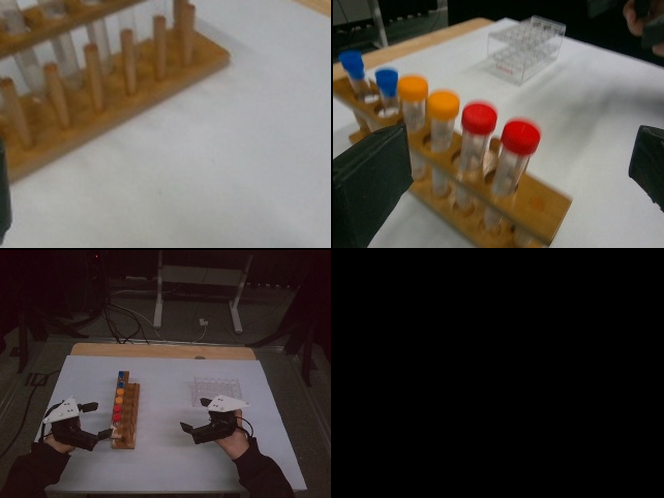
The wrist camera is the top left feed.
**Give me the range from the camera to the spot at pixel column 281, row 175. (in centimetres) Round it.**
28

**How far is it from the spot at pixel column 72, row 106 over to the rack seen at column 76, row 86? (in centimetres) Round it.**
2

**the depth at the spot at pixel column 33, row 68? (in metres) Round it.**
0.28

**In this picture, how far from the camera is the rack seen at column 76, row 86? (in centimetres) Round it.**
32

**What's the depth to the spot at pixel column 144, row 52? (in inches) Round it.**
14

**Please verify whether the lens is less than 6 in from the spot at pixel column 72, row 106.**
no

